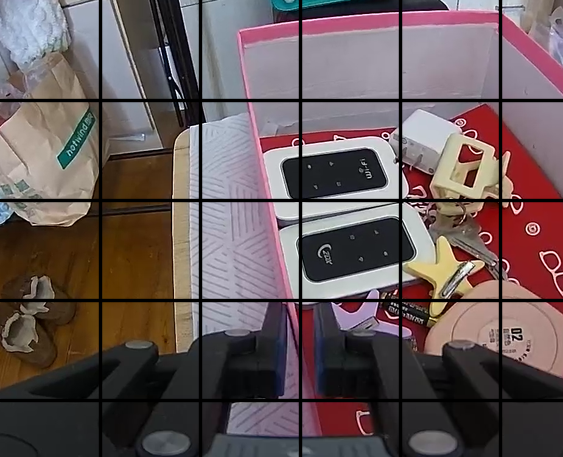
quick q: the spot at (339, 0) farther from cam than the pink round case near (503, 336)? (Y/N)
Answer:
Y
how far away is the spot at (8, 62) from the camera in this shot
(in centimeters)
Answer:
98.1cm
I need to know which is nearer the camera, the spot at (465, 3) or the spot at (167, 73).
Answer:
The spot at (465, 3)
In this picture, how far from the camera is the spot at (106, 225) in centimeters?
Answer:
121.4cm
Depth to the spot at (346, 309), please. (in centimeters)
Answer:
26.0cm
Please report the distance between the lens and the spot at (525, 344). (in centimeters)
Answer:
19.9cm
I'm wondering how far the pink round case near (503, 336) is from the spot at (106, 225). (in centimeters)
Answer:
117.6cm
